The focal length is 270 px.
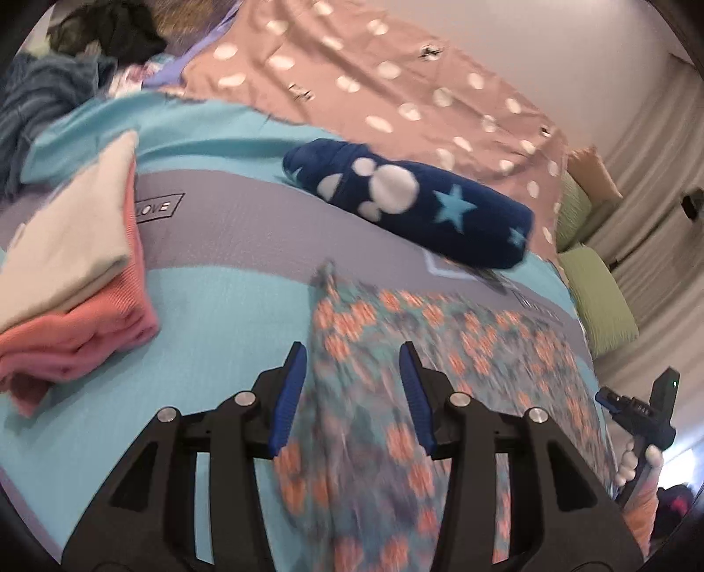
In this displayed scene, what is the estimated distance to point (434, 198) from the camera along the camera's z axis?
0.306 metres

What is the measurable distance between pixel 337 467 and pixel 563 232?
1403mm

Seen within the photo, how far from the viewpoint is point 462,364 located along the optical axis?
0.647 ft

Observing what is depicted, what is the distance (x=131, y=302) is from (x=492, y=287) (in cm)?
37.1

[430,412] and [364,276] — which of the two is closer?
[430,412]

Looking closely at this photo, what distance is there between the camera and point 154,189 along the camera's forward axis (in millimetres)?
228

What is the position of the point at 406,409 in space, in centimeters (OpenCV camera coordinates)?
(3.3, 7.9, 15.0)

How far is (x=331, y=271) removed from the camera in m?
0.214

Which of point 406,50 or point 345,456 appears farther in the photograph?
point 406,50

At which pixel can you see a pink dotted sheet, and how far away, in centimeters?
(396, 79), 66.4 centimeters

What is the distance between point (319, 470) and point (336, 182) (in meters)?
0.303

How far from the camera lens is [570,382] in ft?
0.867

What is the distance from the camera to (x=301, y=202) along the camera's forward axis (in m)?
0.276

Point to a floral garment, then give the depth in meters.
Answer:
(440, 352), 0.195 meters

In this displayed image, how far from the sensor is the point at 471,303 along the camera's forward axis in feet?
0.833

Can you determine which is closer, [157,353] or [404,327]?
[157,353]

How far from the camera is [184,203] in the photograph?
218 millimetres

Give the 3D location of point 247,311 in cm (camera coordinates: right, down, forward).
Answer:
(-6.5, 2.0, 16.1)

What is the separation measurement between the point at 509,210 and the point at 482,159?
581mm
